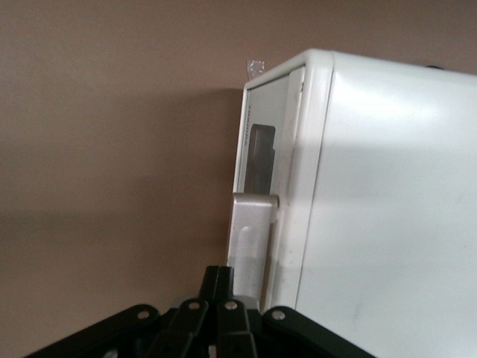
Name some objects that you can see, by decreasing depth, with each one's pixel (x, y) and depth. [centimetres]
1. clear plastic piece: [256, 68]; 33.9 cm
2. white appliance: [355, 212]; 16.4 cm

